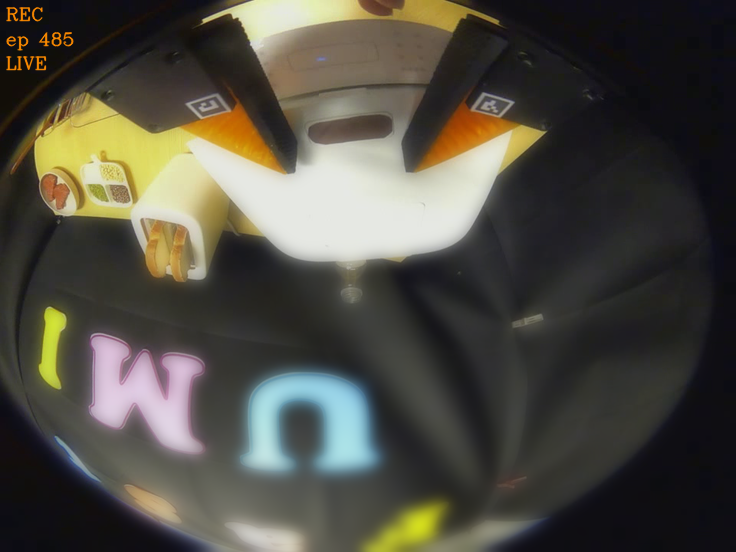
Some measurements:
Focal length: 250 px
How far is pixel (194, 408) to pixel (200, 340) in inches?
7.3

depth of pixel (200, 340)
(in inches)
17.2

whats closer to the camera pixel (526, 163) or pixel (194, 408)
pixel (194, 408)

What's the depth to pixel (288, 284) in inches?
22.7

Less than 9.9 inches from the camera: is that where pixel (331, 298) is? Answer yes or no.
no

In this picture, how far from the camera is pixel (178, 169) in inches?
10.5

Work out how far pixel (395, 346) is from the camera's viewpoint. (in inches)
23.1

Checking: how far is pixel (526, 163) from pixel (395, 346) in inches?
35.2

